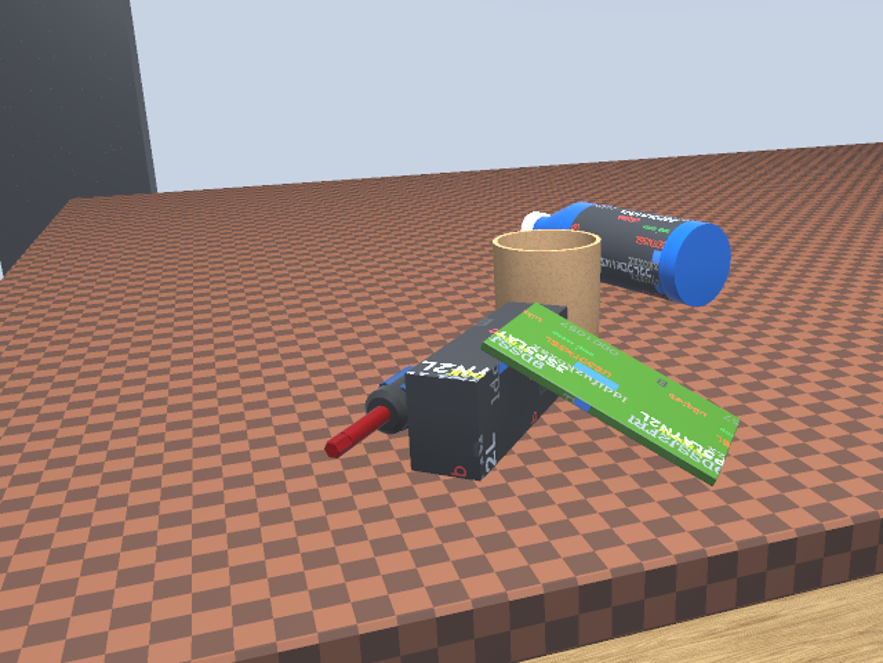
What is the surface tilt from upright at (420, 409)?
0°.
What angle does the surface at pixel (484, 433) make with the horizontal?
90°.
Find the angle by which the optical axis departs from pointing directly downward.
73°.
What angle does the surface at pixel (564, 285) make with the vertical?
1°.
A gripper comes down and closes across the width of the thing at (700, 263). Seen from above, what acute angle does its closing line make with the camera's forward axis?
57°.
